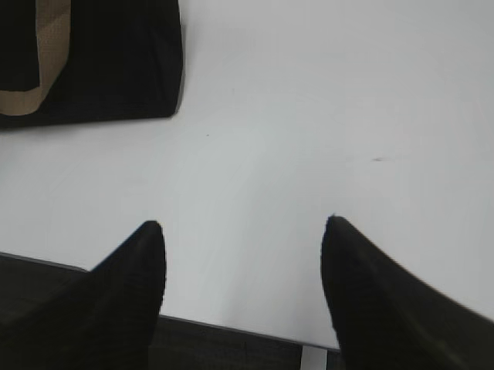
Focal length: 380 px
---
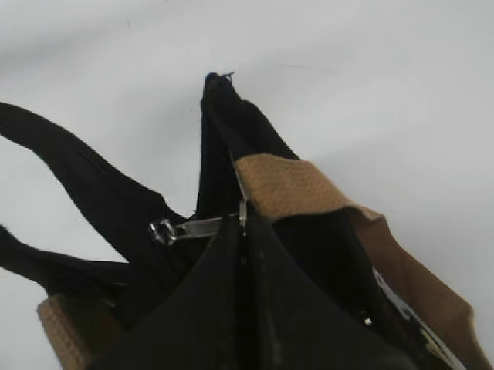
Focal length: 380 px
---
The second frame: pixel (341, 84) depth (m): 0.340
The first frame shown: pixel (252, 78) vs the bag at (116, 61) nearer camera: bag at (116, 61)
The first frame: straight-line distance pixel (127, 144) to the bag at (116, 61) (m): 0.080
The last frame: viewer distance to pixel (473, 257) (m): 0.274
